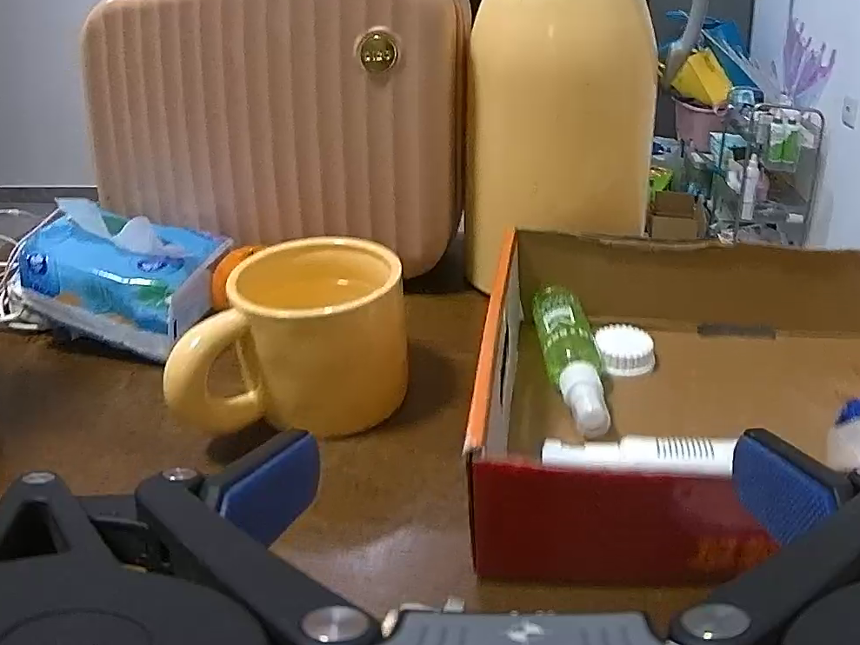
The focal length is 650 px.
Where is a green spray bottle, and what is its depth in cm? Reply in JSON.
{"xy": [568, 342], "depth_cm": 36.9}
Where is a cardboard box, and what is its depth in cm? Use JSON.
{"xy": [714, 295], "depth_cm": 43.3}
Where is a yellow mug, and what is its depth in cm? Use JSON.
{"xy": [318, 334], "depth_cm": 29.8}
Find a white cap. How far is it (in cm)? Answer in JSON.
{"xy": [624, 349], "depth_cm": 38.7}
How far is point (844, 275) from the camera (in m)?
0.422
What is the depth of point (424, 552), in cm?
26.1
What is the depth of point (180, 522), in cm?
7.5
